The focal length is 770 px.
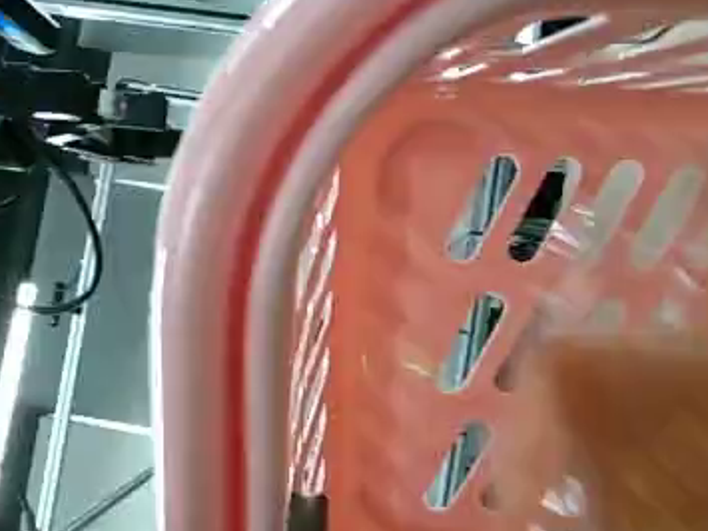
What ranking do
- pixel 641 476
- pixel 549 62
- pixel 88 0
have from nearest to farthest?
pixel 549 62 < pixel 641 476 < pixel 88 0

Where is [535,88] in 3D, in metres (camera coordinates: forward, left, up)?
(0.208, -0.048, 0.047)

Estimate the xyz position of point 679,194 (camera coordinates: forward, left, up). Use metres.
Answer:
(0.219, -0.091, 0.020)

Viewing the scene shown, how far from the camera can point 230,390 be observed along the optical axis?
0.076 metres

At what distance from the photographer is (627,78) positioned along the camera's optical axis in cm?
19.8

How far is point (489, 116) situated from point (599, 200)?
39 millimetres

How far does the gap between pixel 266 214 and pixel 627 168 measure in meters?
0.167

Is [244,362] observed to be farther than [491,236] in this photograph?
No

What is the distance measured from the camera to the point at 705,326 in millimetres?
224

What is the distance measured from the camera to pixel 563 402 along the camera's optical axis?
22.2cm

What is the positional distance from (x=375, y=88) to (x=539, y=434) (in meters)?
0.174

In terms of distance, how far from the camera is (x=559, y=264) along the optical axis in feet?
0.728

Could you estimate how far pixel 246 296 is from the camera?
0.246 feet

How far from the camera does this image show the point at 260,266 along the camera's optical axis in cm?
7.5

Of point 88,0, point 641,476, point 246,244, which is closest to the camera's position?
point 246,244

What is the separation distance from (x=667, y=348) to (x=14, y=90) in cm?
44.6

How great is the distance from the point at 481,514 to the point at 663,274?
87mm

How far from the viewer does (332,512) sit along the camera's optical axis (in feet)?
0.749

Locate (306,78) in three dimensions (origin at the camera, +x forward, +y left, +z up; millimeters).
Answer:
(71, 4, 17)

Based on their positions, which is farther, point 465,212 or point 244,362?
point 465,212

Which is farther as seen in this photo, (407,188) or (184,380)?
(407,188)

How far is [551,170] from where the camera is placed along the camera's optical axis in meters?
0.218
